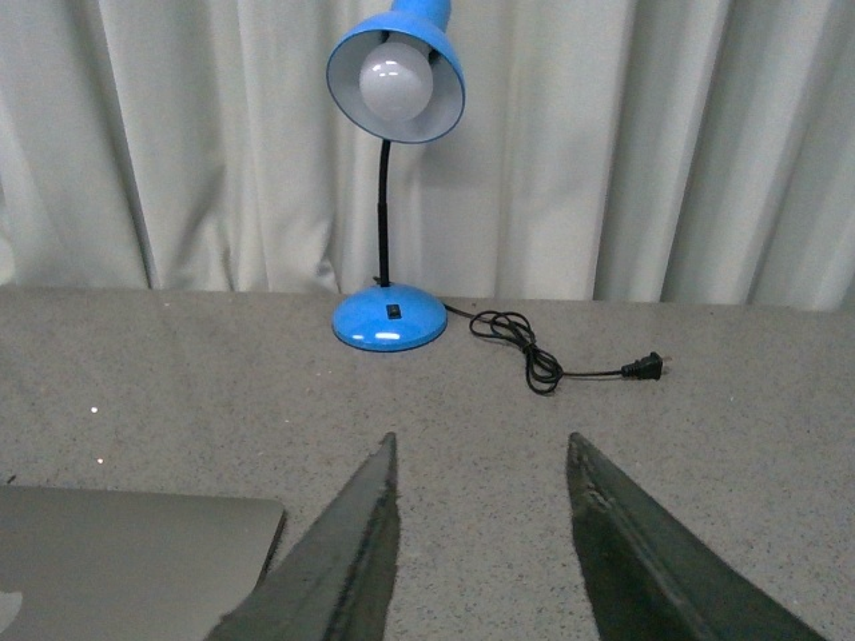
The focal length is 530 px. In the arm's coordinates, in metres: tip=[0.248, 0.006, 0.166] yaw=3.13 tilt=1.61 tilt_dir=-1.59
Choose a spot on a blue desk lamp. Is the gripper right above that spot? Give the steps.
Blue desk lamp: pixel (393, 70)
Spot straight below the gripper: below the image
Error right in the image: about -0.033 m
Error up in the image: about 0.366 m
Image right, in the arm's axes = (cos(yaw), sin(yaw)) = (cos(3.13), sin(3.13)) = (-1.000, 0.012)
Image up, in the arm's axes = (-sin(yaw), cos(yaw)) = (-0.012, -1.000)
Move = error right * image right + error up * image up = -0.033 * (-1.000, 0.012) + 0.366 * (-0.012, -1.000) = (0.029, -0.366) m
New position = tip + move = (0.248, 0.006) + (0.029, -0.366) = (0.277, -0.360) m
Length of the move = sqrt(0.029^2 + (-0.366)^2) = 0.367 m
Lined up (within 0.02 m)? 0.367 >= 0.02, so no
